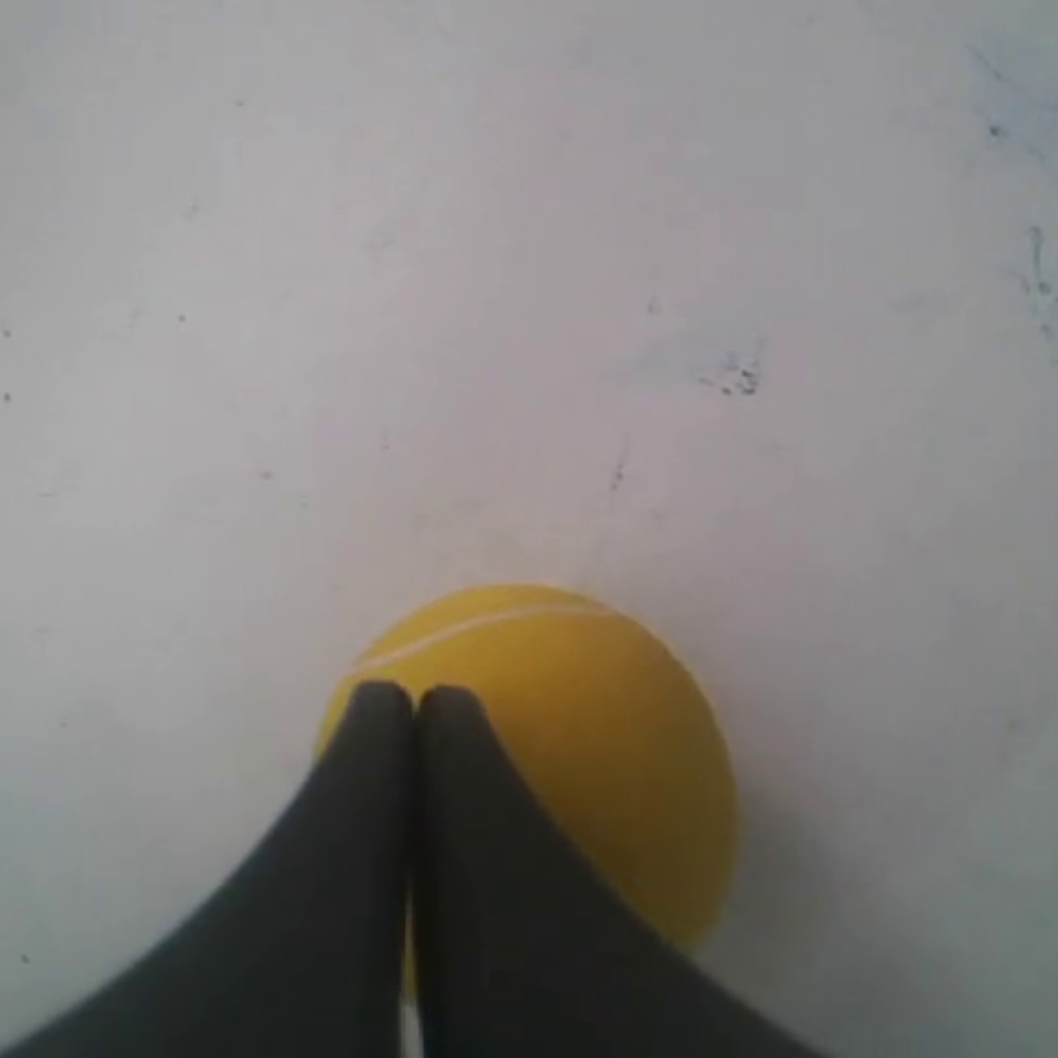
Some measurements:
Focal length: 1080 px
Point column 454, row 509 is 0.0 cm above the tabletop.
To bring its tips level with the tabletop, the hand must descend 6.8 cm.
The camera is 18.7 cm above the tabletop.
